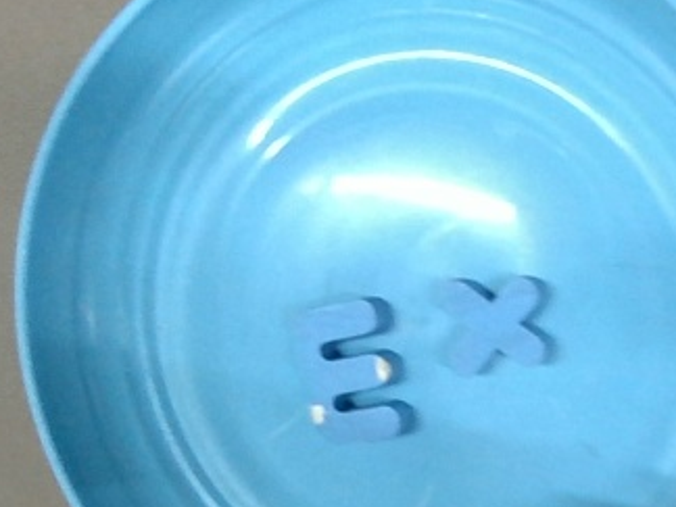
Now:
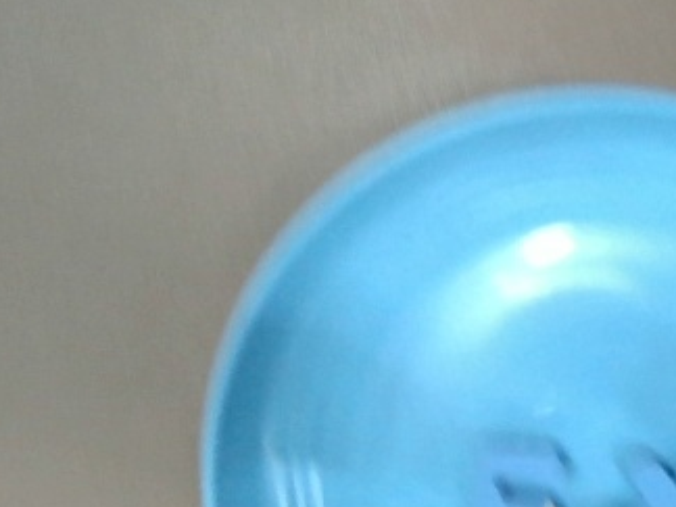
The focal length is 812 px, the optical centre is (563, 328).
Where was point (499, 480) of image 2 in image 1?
[326, 345]
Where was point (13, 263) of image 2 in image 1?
out of view
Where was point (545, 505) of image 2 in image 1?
[374, 361]
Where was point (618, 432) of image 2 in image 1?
[430, 266]
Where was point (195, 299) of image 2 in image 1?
[13, 226]
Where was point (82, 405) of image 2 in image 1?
out of view
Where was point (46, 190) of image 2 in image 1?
out of view
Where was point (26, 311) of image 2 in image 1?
out of view
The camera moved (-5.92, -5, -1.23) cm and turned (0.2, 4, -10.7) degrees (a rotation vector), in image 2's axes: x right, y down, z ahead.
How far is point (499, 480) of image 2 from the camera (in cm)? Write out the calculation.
Same point in image 1: (326, 345)
Lens distortion: small
Corrected for the turn = (326, 345) rotated by (-0.2, -4, 10.7) degrees = (264, 298)
Shift in x = 264 - 499 = -235 px
Pixels from centre = 264 - 563 = -299 px
Depth = (focal length * move right - pixels from centre * move ahead) / shift = (812 * (-5.92) - (-299) * (-1.23)) / (-235) = (-4807.04 - 367.77) / (-235) = -5174.81 / (-235) = 22.0 cm
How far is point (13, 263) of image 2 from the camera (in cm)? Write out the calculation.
Same point in image 1: out of view, so can't triangulate
Depth ≈ 23.4 cm
